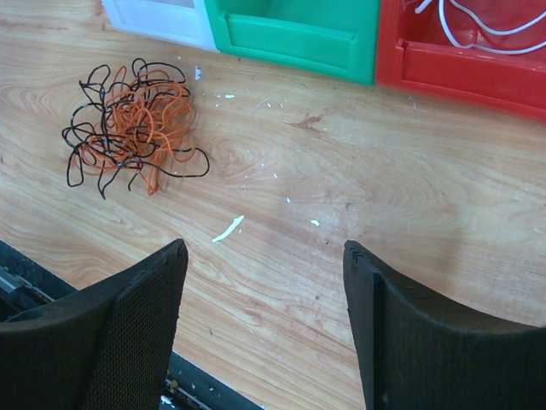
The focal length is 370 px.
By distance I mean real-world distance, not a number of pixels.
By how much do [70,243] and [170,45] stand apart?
217 mm

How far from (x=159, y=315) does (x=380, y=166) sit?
0.172 metres

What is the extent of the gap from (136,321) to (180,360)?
23.0 centimetres

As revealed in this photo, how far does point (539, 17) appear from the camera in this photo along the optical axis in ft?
0.616

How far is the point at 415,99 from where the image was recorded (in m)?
0.230

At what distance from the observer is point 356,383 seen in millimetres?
232

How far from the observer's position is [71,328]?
0.220ft

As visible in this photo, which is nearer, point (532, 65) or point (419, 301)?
point (419, 301)

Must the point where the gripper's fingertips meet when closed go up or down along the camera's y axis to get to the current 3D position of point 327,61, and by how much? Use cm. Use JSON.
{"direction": "up", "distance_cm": 10.6}

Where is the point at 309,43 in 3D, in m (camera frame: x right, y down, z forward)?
(0.022, -0.098, 0.221)

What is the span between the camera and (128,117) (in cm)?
29.0

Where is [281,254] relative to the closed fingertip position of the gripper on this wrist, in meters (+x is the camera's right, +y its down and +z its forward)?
(0.009, 0.017, 0.114)

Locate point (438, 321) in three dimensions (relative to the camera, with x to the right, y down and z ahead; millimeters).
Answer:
(31, 22, 69)

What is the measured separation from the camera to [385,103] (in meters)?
0.238

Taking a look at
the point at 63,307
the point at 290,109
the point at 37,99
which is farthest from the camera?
the point at 37,99

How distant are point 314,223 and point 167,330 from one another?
0.490ft

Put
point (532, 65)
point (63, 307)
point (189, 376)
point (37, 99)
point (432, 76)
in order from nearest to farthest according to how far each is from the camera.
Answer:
point (63, 307) → point (532, 65) → point (432, 76) → point (189, 376) → point (37, 99)

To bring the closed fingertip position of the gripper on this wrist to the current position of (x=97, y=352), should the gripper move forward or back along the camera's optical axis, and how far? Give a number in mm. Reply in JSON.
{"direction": "back", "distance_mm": 73}

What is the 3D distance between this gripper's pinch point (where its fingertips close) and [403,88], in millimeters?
126

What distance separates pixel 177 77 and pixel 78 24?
0.166 meters

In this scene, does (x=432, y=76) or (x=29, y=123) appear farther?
(x=29, y=123)

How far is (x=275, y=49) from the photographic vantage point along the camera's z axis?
23.8 centimetres

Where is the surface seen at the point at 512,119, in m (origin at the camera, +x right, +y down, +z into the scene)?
(0.137, -0.049, 0.205)

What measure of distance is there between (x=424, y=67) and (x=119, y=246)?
0.943 feet

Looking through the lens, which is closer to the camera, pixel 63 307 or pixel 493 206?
pixel 63 307

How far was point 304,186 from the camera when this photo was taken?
0.259 meters

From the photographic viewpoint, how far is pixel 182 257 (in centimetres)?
14.1
